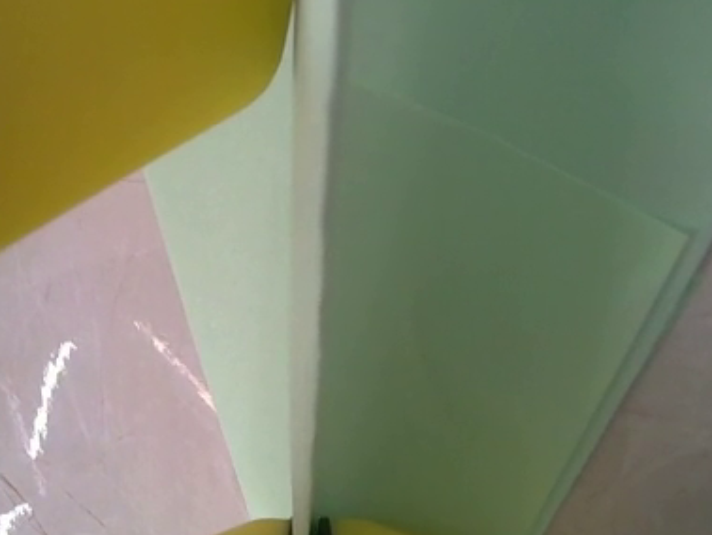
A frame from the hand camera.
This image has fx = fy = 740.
Question: What distance is pixel column 488, row 127 from the camera at? In millimetres, please.
Answer: 74

Question: What distance is pixel column 614, row 153 from the camera at? In millimetres, please.
Answer: 68

Question: What distance is pixel column 321, row 80 from the camera at? In millimetres, please.
Answer: 84

Question: What distance is pixel column 136, row 488 from the camera at? In millimetres, please.
Answer: 121

Question: What distance is pixel column 518, row 422 from the camera at? In millimetres, please.
Answer: 78

Question: What distance is pixel column 298, row 460 from the camera at? In millimetres, please.
Answer: 97

Question: How far is pixel column 614, row 153 located from pixel column 488, row 127? In millimetres, please.
Answer: 12

